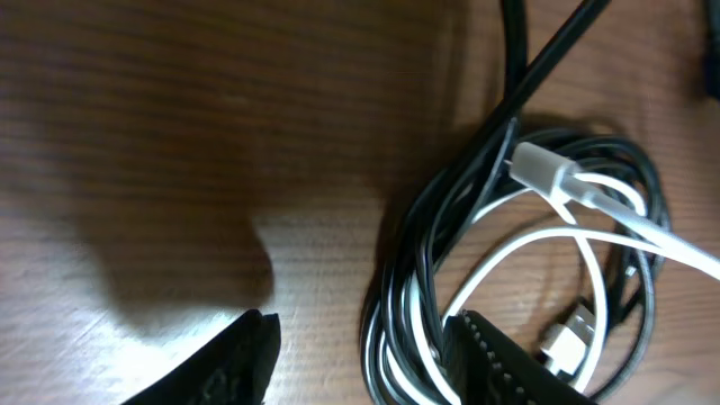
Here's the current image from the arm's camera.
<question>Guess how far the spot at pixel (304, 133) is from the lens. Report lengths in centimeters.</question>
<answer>9 centimeters</answer>
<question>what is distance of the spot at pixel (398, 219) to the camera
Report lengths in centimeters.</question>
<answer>11 centimeters</answer>
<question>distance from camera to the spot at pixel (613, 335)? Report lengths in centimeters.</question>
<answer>18 centimeters</answer>
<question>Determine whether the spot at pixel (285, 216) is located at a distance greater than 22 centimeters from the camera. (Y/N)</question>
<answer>N</answer>
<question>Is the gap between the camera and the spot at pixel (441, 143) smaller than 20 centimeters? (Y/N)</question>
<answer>Y</answer>
